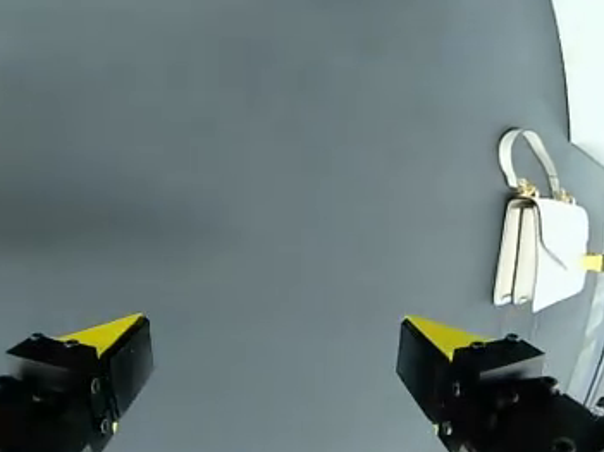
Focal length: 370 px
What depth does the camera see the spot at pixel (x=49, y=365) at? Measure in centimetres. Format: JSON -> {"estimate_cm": 6.1}
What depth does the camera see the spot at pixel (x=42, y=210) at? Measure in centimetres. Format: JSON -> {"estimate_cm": 18.7}
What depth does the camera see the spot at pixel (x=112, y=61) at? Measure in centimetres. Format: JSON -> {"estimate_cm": 19.6}
